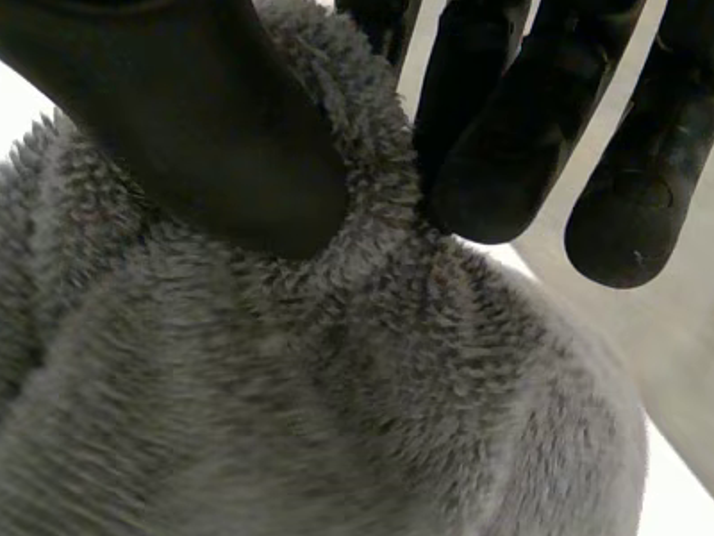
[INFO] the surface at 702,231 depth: 60 centimetres.
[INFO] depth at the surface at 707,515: 54 centimetres.
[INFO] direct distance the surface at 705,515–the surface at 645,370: 13 centimetres.
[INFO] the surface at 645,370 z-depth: 62 centimetres.
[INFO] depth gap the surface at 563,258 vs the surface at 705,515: 14 centimetres.
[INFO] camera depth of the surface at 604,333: 64 centimetres.
